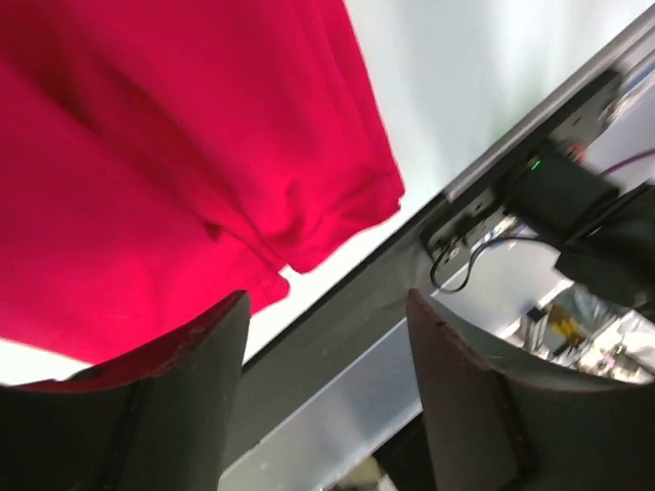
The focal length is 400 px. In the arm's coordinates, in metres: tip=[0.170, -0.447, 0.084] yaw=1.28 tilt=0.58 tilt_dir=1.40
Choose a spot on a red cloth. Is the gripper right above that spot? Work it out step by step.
Red cloth: at (194, 147)
Where the gripper would land: (259, 213)
Error right in the image ≈ -0.020 m
Error up in the image ≈ 0.042 m
Image right, in the arm's axes = (cos(yaw), sin(yaw)) = (cos(1.28), sin(1.28)) = (0.287, 0.958)
Image up, in the arm's axes = (-sin(yaw), cos(yaw)) = (-0.958, 0.287)
Move = error right × image right + error up × image up = -0.020 × (0.287, 0.958) + 0.042 × (-0.958, 0.287) = (-0.046, -0.007) m
Target = tip + move = (0.170, -0.447) + (-0.046, -0.007) = (0.124, -0.454) m
Length of the move = √((-0.046)² + (-0.007)²) = 0.047 m
Lined up (within 0.02 m)? 0.047 ≥ 0.02, so no
